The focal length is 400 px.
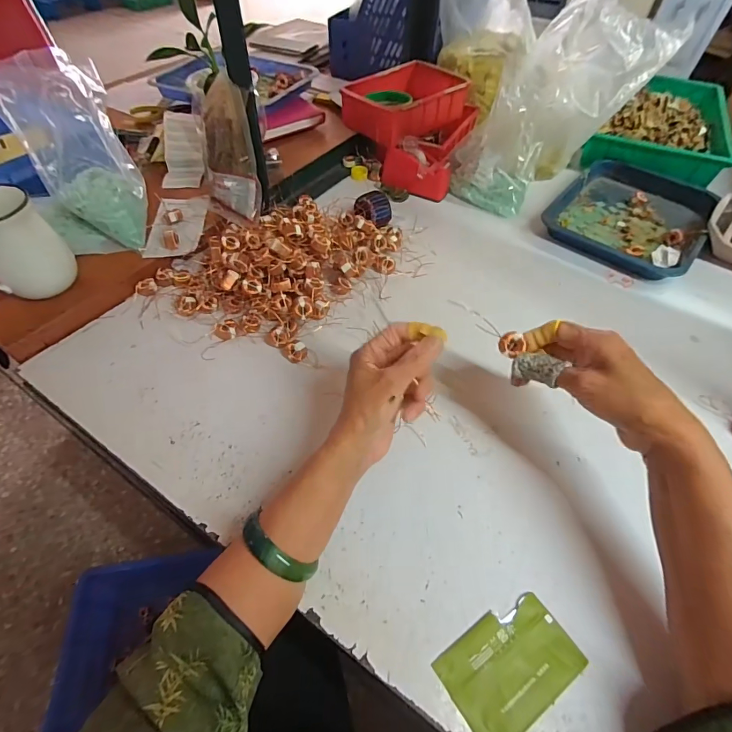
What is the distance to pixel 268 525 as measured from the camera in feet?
0.971

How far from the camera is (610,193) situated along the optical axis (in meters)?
0.755

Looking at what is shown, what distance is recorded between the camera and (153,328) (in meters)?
0.493

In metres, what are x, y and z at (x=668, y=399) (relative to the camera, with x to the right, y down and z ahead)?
(0.217, 0.025, 0.294)

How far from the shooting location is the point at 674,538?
28.8cm

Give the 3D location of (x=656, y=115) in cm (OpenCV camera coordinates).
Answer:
(59.2, -51.0, 86.2)

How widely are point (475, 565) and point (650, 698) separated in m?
0.146

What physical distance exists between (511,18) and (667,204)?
49.5 cm

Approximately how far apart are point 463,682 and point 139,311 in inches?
20.68

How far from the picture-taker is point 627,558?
0.355 meters

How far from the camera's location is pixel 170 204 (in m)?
0.624

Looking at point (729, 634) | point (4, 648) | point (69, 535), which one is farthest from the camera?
point (69, 535)

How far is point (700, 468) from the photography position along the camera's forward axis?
0.271 meters

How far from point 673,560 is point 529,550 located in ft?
0.341

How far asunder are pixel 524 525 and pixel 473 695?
14.4 centimetres

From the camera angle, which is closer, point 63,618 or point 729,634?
point 729,634

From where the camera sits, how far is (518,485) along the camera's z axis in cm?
39.6

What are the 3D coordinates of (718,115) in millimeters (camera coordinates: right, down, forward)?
(714, -508, 863)

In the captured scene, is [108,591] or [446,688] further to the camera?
[108,591]

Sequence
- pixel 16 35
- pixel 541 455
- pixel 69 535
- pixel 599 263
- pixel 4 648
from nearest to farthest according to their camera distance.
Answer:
pixel 541 455 < pixel 599 263 < pixel 4 648 < pixel 69 535 < pixel 16 35

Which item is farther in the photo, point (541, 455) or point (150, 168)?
point (150, 168)

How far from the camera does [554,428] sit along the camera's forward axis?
1.450ft

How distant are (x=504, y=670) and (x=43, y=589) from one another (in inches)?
45.42
